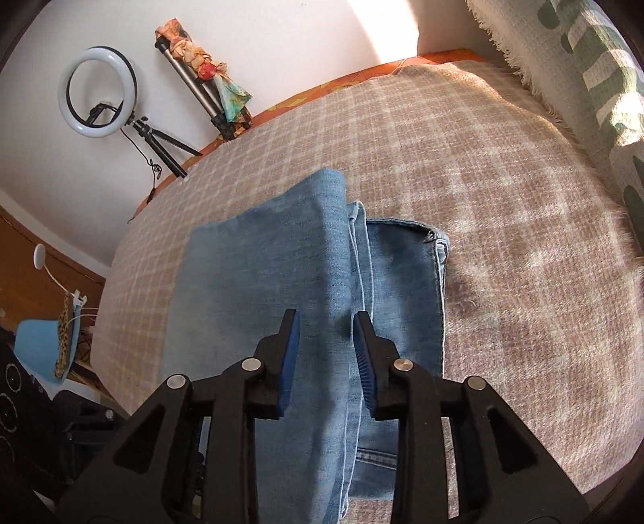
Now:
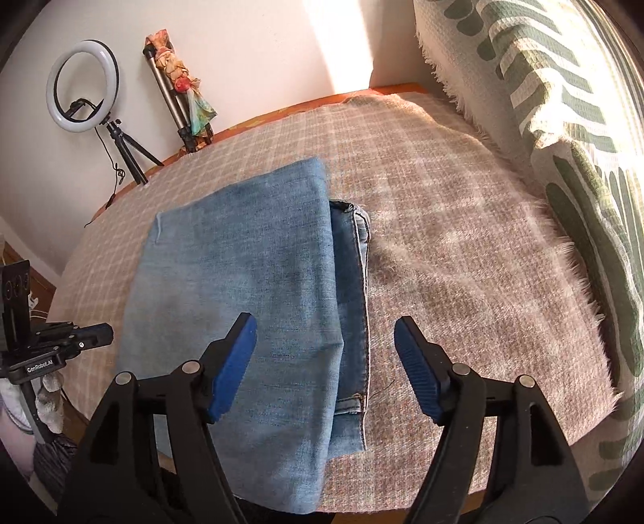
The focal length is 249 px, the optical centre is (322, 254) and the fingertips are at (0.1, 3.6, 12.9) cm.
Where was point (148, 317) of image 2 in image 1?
[190, 330]
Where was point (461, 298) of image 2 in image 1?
[542, 340]
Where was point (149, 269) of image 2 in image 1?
[191, 280]
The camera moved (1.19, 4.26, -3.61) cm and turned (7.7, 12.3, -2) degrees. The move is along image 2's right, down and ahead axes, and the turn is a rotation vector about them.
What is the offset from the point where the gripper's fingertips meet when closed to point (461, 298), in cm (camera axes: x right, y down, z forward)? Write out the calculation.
Match in image 1: (542, 340)
Lens distortion: too large to triangulate
Depth ≈ 15.8 cm
Right of the camera ≈ 10.1 cm
Down from the camera ≈ 3.1 cm
From the fingertips = (right, down, depth) - fingertips = (10.1, 3.1, 15.8) - (0.1, 3.6, 12.9) = (10.0, -0.5, 2.9) cm
Between the fingers? no
